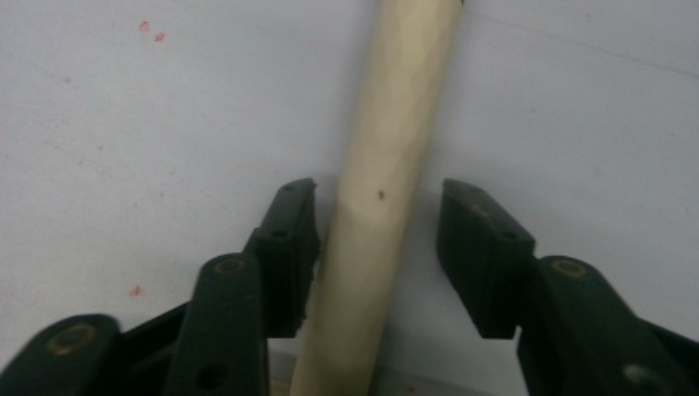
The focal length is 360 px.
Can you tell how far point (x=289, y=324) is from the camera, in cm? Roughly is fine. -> Roughly 7 cm.
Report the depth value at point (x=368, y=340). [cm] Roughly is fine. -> 8 cm, roughly.
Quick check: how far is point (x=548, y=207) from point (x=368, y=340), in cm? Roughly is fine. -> Roughly 7 cm.
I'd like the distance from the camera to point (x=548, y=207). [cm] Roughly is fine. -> Its depth is about 11 cm.
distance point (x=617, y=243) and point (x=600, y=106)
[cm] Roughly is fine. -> That's roughly 4 cm.
